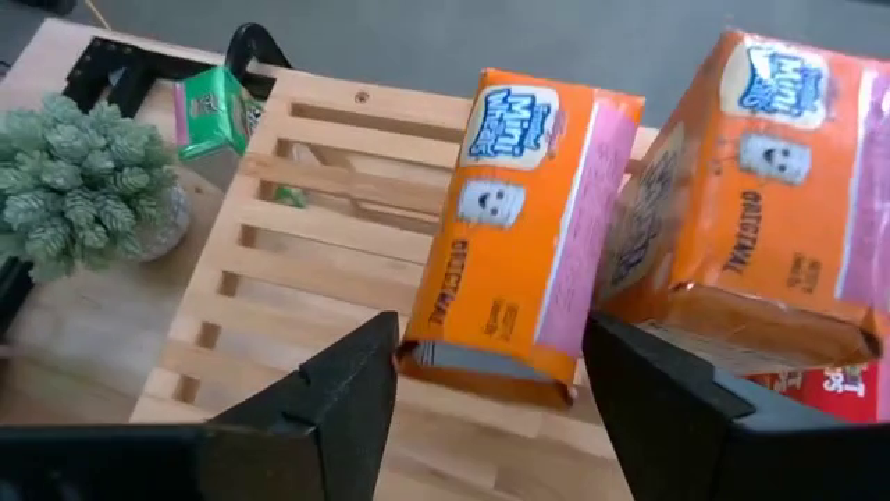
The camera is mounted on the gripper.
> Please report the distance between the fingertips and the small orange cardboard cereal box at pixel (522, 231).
Around 2.7cm to the small orange cardboard cereal box at pixel (522, 231).
